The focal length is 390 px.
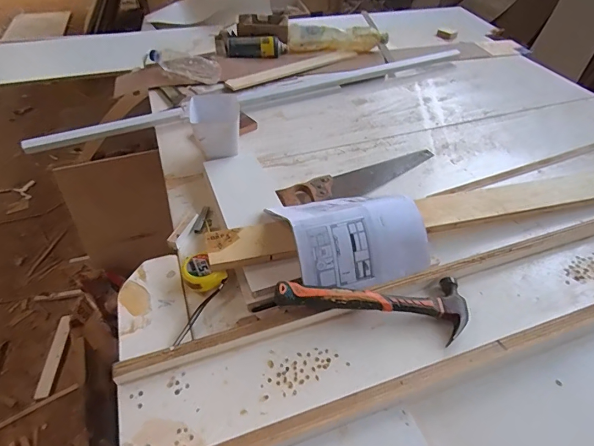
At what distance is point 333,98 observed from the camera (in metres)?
1.07

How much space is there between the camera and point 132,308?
618 mm

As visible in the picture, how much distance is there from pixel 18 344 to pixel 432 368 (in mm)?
1566

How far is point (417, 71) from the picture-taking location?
3.960 ft

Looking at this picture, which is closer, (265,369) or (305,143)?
(265,369)

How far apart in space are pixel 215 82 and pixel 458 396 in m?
0.99

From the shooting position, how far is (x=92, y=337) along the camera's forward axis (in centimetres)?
141.7

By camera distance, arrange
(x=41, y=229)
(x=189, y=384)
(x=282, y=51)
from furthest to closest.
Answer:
(x=41, y=229) → (x=282, y=51) → (x=189, y=384)

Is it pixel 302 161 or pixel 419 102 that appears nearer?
pixel 302 161

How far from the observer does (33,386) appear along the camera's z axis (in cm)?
133.0

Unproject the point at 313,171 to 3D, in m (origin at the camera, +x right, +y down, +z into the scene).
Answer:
(0.037, -0.113, 0.866)

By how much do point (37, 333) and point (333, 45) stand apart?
1.50 meters

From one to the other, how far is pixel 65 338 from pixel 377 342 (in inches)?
52.10

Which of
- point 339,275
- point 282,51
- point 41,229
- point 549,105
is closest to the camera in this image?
point 339,275

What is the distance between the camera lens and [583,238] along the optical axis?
69.5 centimetres

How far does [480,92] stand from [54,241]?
182.3 cm

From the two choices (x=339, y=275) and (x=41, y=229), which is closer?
(x=339, y=275)

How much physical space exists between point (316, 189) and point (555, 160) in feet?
1.82

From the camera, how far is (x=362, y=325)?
22.71 inches

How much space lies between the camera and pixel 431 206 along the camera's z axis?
0.70m

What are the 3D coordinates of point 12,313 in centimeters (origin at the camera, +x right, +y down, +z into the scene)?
(-112.5, 35.6, 156.4)

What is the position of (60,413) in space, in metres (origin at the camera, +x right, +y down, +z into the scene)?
(-0.748, 0.602, 1.251)

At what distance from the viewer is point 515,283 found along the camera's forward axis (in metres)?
0.63
